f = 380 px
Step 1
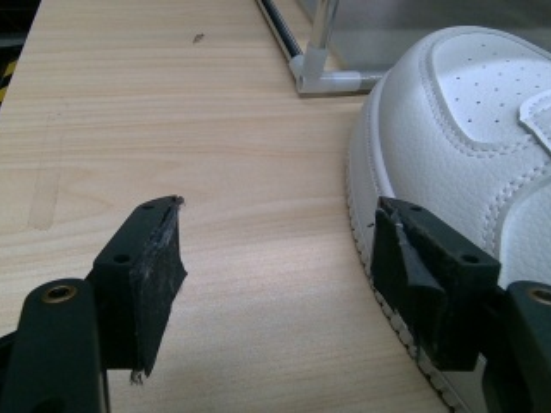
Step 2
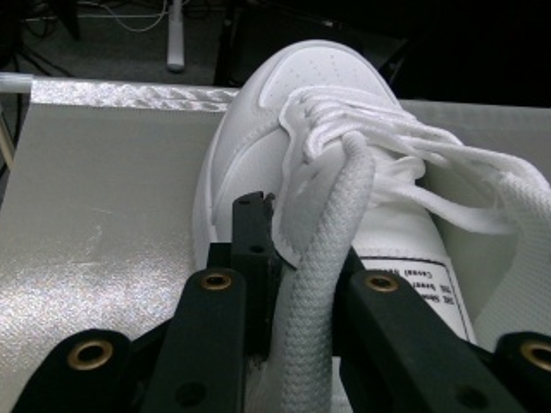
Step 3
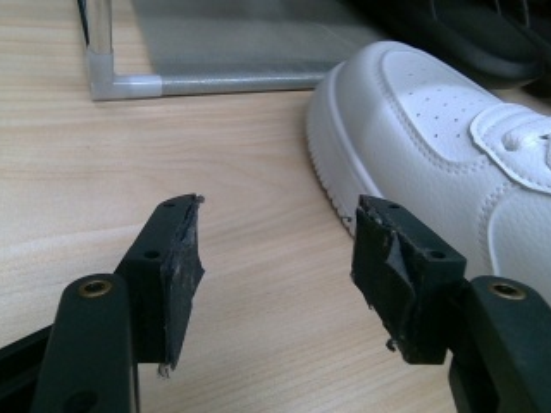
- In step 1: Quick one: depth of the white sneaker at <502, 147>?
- The depth of the white sneaker at <502, 147> is 4.5 in.
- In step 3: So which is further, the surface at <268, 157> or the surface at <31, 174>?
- Of the pair the surface at <268, 157> and the surface at <31, 174>, the one farther out is the surface at <268, 157>.
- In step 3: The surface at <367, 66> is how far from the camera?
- The range from the camera to the surface at <367, 66> is 7.3 in.
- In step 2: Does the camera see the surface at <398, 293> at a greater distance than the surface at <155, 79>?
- no
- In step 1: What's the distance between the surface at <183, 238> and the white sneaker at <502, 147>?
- distance from the surface at <183, 238> to the white sneaker at <502, 147> is roughly 4.4 in
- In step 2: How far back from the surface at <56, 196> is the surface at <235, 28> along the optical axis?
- Compared with the surface at <56, 196>, the surface at <235, 28> is farther from the lens by 35.1 in.
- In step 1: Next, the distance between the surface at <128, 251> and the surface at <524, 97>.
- A string stretched from the surface at <128, 251> to the surface at <524, 97> would measure 5.1 in.
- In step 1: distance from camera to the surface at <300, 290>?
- The distance from the camera to the surface at <300, 290> is 5.5 in.
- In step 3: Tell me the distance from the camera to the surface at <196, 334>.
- The surface at <196, 334> sits 5.5 in from the camera.
